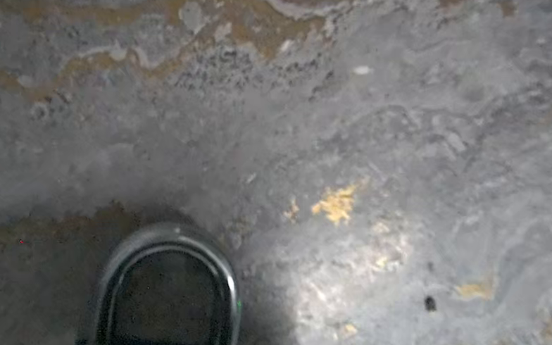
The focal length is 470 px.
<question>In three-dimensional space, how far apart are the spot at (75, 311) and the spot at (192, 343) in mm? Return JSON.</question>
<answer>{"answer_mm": 28}</answer>
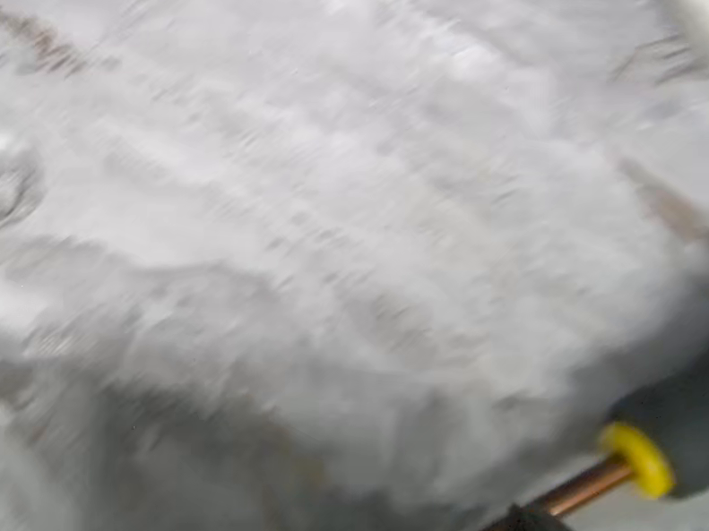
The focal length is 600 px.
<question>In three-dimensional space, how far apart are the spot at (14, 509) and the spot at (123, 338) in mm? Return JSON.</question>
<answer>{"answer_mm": 46}</answer>
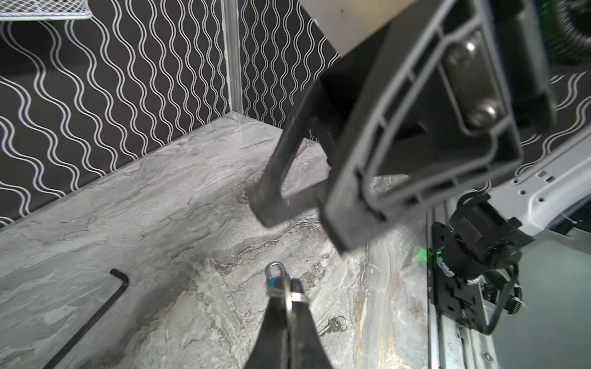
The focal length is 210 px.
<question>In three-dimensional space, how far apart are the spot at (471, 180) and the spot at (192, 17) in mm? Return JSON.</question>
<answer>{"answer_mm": 749}</answer>
